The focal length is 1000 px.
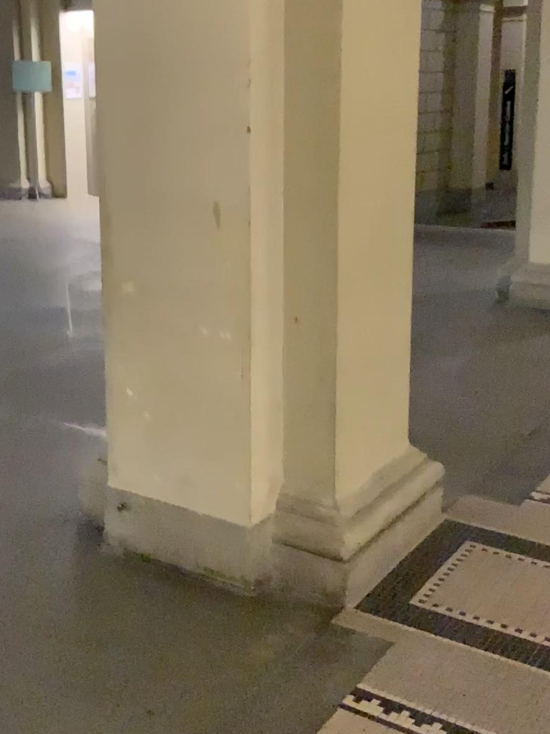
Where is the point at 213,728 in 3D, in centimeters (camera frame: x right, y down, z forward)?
(-15, 85, 244)

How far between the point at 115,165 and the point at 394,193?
2.84 ft

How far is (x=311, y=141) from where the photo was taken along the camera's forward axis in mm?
2858

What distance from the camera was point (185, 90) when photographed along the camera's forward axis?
2.78 meters

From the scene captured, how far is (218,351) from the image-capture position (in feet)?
9.57

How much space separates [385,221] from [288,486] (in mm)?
875

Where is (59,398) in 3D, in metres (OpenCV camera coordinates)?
(-1.04, 0.15, 4.82)

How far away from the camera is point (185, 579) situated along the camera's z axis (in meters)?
3.14

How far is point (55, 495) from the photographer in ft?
12.3

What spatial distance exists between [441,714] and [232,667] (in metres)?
0.54

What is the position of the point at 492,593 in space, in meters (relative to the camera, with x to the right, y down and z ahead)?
(0.64, 0.67, 3.07)

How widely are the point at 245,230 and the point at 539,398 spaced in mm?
2462

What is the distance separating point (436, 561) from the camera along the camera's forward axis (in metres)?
3.26

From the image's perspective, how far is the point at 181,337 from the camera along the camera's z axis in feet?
9.82

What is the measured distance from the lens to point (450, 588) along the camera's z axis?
3.09m

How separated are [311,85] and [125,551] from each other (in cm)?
160

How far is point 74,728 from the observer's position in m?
2.44
